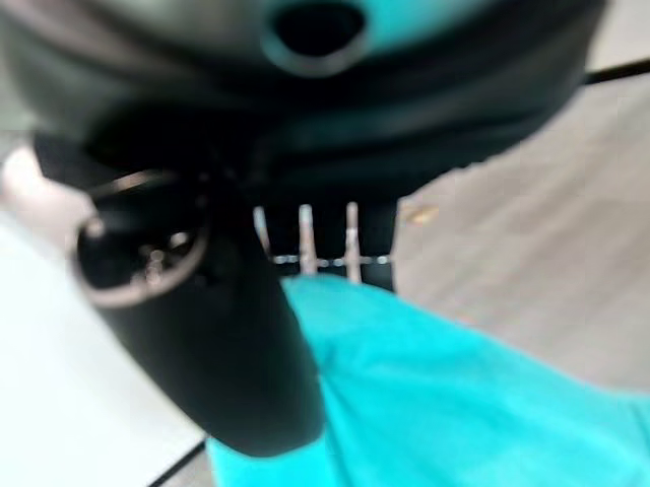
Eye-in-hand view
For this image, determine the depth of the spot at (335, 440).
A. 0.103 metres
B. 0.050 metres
A.
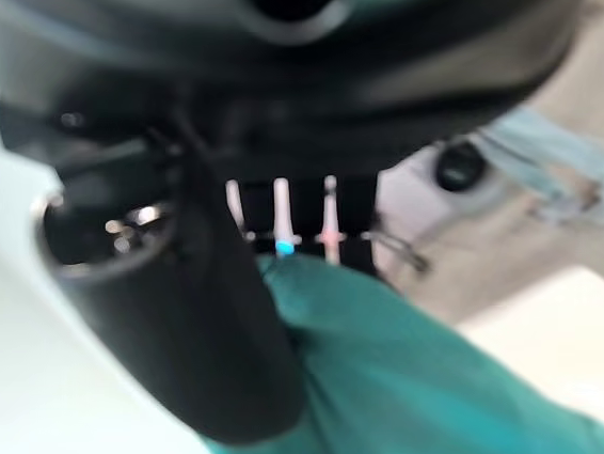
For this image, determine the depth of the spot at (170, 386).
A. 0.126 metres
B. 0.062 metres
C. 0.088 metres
B.
